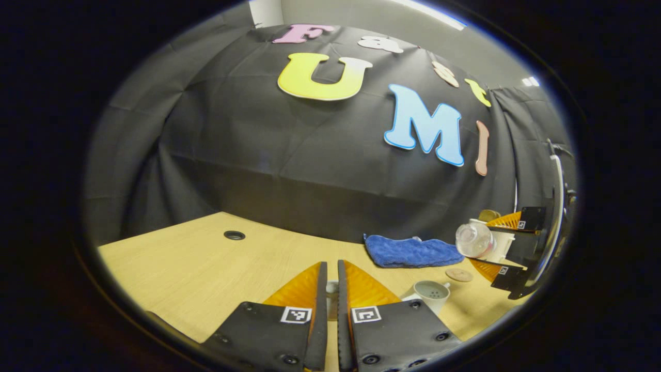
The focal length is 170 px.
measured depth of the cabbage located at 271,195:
Not visible
depth to the spot at 468,181:
20.7 in
the spot at 415,97 / the blue towel located at 408,252 distance:
26.4 in
table visible:
True
